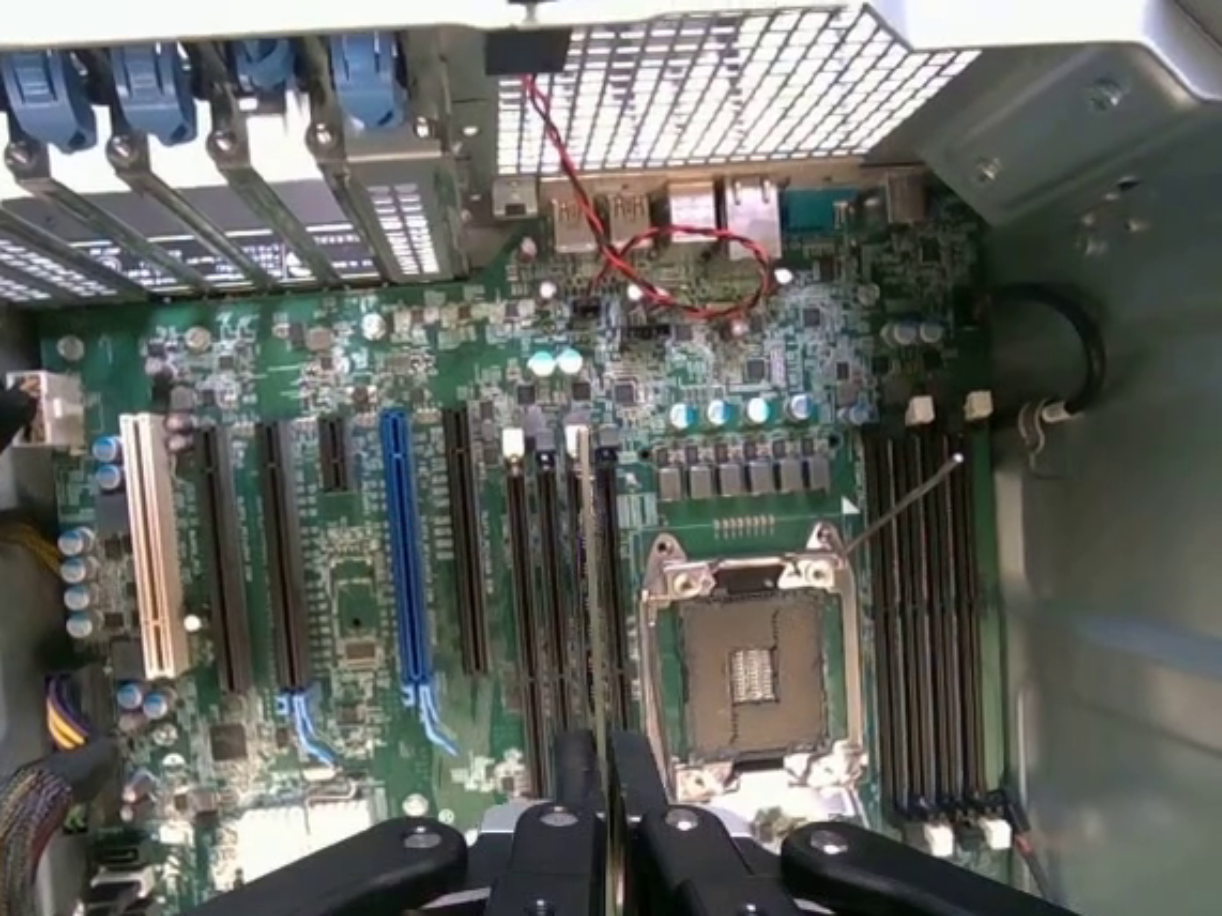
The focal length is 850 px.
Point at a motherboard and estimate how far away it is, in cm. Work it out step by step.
Position in the image: (401, 533)
Endpoints: (66, 586), (988, 525)
Size in the image = sqrt((988 - 66)^2 + (586 - 525)^2) = 924 px
Physical size ≈ 32.1 cm
Depth = focal length * physical size / size in the image = 850 * 32.1 / 924 = 29.5 cm
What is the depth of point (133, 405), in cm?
28.4
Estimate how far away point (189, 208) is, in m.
0.20
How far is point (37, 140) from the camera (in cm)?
17.1
